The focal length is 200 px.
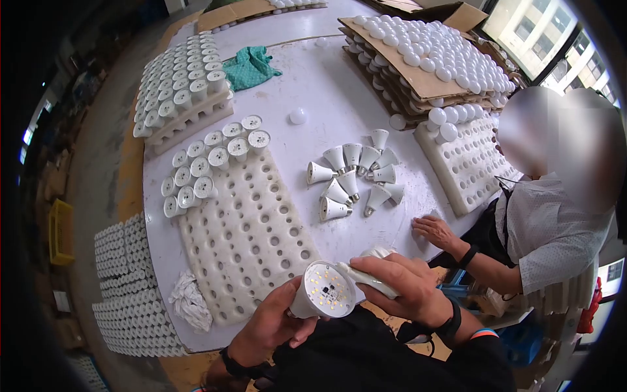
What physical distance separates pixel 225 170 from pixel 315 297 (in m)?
0.52

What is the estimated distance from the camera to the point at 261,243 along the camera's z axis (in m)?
0.52

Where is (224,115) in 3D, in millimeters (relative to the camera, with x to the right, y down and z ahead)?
(-385, -309, 659)

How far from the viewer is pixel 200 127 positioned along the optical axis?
2.138ft

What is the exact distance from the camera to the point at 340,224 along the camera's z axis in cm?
58.6

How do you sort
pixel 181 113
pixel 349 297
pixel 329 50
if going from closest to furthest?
1. pixel 349 297
2. pixel 181 113
3. pixel 329 50

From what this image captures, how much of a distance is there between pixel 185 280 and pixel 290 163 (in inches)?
19.43

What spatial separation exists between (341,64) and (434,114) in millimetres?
527

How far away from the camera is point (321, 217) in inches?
22.63

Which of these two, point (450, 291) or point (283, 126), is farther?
point (450, 291)

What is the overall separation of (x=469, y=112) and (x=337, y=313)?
0.83m

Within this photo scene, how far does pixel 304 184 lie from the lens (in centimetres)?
61.5

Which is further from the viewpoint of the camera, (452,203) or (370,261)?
(452,203)

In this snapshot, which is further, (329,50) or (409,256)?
(329,50)

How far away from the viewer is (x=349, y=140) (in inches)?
26.55

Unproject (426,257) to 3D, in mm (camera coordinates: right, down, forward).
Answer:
(326, 200, 565)

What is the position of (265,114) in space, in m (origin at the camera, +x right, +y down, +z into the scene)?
(-0.226, -0.305, 0.692)

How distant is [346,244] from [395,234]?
15.9 cm

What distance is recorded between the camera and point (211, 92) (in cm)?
54.1

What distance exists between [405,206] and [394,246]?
0.14m

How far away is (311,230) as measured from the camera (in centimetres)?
57.6

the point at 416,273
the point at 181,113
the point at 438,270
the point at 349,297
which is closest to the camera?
the point at 416,273

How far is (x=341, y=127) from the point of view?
2.278ft
